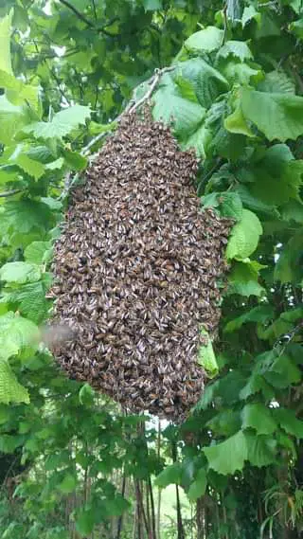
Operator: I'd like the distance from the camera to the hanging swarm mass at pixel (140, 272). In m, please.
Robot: ~1.15 meters
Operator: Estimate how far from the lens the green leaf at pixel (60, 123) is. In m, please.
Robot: ~1.20 meters
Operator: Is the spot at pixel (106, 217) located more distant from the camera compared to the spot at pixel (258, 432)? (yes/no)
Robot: no
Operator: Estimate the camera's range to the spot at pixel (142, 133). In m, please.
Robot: ~1.27 meters
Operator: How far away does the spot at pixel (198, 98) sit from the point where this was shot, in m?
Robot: ~1.34 meters
